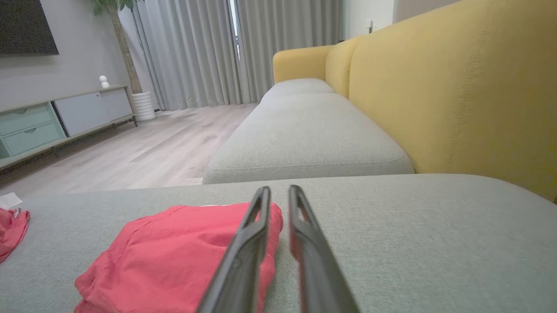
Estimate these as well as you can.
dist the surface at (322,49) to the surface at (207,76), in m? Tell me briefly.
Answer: Estimated: 1.88 m.
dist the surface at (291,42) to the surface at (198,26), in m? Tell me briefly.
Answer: Estimated: 1.34 m.
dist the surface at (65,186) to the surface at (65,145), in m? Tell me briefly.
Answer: Estimated: 1.36 m.
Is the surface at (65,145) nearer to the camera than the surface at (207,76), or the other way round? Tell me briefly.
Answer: The nearer one is the surface at (65,145).
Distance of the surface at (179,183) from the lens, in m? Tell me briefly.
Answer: Estimated at 1.30 m.
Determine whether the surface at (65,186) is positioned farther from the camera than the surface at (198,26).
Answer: no
